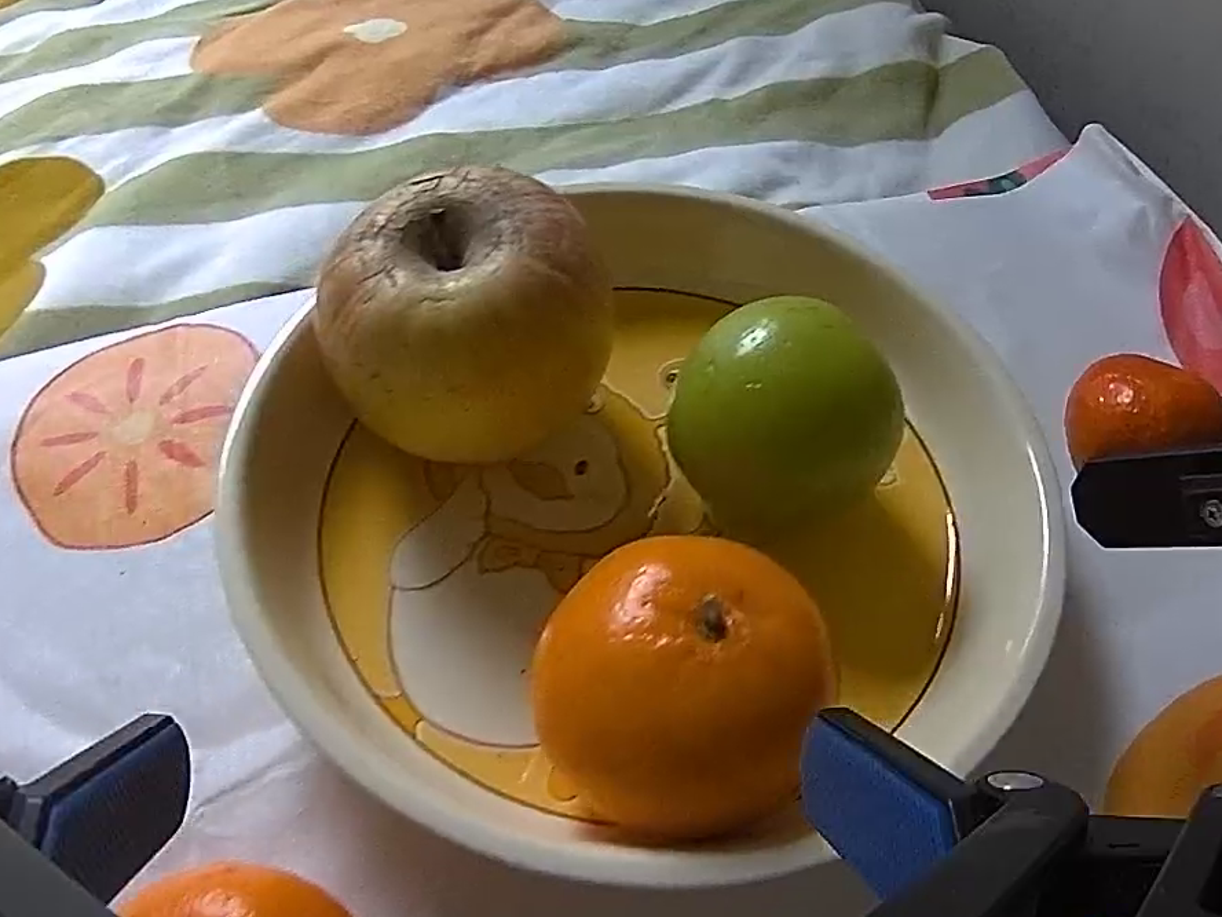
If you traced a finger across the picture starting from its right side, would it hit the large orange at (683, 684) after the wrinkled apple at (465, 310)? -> no
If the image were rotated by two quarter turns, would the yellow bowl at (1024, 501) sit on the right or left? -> left
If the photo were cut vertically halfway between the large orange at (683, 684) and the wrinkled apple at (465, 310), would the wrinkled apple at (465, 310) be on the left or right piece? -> left
